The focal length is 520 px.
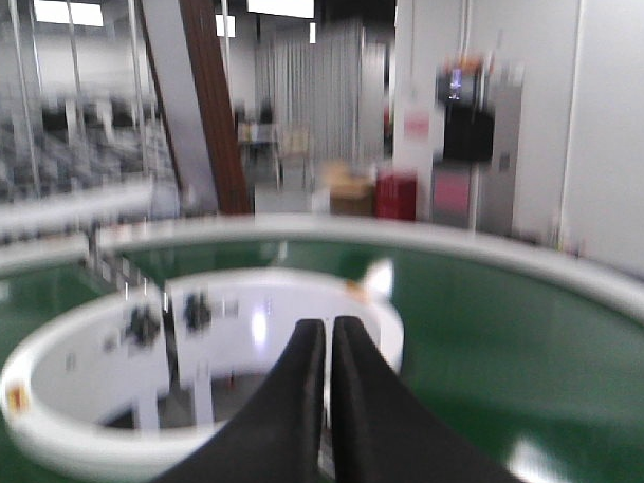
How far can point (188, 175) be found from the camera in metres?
2.374

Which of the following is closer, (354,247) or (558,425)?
(558,425)

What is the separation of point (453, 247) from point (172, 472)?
1.482 meters

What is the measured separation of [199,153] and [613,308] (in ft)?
5.323

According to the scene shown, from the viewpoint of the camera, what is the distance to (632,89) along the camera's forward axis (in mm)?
3014

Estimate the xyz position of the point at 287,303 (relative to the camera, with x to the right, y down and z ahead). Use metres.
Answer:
(-0.077, 0.139, 1.171)

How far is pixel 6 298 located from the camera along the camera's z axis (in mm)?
1185

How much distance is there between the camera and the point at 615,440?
2.276 feet

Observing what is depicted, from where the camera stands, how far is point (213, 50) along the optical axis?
196.5cm

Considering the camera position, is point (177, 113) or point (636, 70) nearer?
point (177, 113)

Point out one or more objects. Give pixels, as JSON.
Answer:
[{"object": "white ring hub", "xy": [63, 439]}]

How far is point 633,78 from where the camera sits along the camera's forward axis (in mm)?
2995

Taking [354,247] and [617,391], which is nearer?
[617,391]

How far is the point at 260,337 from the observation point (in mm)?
1193

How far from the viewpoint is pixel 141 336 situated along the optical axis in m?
1.064

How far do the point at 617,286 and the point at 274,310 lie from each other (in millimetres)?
735

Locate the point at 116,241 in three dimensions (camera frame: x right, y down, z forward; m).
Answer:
(-0.604, 0.000, 1.557)

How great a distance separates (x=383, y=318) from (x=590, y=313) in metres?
0.450
